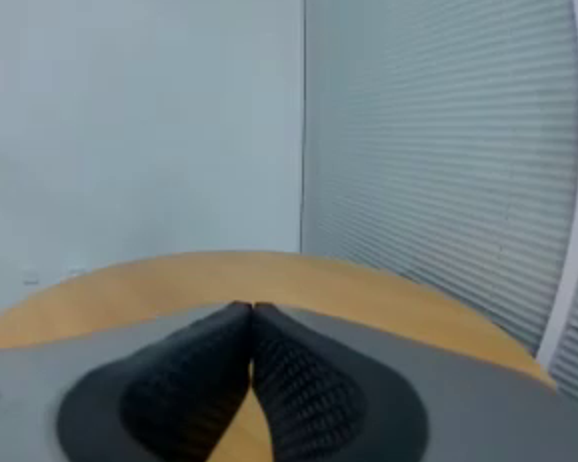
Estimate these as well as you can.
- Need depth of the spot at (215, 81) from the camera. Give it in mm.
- ~1347 millimetres.
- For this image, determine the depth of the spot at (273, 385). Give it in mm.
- ~108 millimetres.
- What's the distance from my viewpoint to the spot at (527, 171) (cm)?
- ~52.8 centimetres.
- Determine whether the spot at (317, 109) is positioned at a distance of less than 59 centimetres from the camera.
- Nope.
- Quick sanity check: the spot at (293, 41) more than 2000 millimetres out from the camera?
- Nope.
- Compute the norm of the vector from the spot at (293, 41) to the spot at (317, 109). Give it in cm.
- ~40.5 centimetres.
